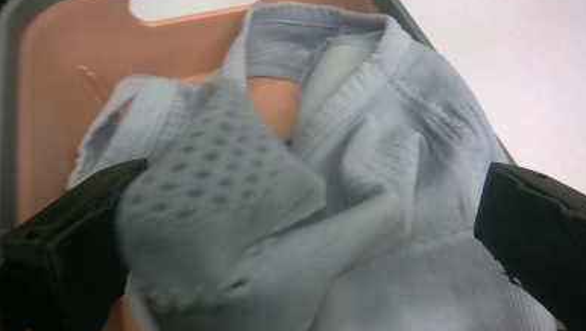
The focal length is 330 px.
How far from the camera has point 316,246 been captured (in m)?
0.065

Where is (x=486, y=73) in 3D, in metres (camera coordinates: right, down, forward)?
(0.162, -0.077, 0.278)

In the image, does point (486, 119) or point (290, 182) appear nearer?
point (290, 182)

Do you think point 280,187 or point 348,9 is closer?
point 280,187

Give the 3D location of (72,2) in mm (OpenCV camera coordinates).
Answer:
(-120, -88, 173)

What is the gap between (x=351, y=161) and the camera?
132mm

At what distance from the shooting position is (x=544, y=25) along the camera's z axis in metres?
0.311

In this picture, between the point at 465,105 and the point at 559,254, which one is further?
the point at 465,105

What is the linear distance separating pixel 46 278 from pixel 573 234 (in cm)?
9.6

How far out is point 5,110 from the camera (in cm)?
13.1

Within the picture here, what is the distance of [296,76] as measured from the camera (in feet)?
0.821

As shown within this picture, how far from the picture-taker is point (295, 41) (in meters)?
0.240

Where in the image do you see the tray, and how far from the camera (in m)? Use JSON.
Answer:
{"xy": [8, 93], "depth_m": 0.136}

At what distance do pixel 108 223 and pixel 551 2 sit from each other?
0.426m

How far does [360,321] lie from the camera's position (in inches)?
5.54

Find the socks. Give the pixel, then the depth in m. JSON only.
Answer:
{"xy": [219, 185], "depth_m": 0.055}

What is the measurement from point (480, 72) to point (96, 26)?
0.287 m

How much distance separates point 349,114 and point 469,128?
0.048 metres

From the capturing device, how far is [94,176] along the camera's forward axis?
0.075 metres
